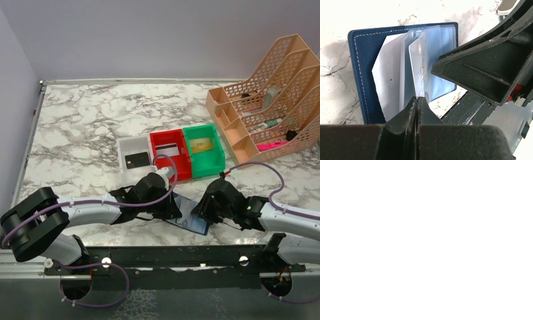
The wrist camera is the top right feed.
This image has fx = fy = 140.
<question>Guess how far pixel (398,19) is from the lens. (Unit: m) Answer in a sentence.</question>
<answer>The distance between the lens and pixel (398,19) is 0.149 m.</answer>
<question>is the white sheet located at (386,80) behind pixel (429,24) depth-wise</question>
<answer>No</answer>
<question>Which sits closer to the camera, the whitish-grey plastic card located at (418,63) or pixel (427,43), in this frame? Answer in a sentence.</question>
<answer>The whitish-grey plastic card located at (418,63) and pixel (427,43) differ in depth, and the closer of them is the whitish-grey plastic card located at (418,63).</answer>
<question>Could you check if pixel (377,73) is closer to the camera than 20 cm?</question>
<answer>Yes</answer>
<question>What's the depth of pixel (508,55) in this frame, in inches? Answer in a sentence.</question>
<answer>Seen from the camera, pixel (508,55) lies at a depth of 5.0 in.</answer>
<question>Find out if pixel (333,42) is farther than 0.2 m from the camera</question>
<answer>No</answer>
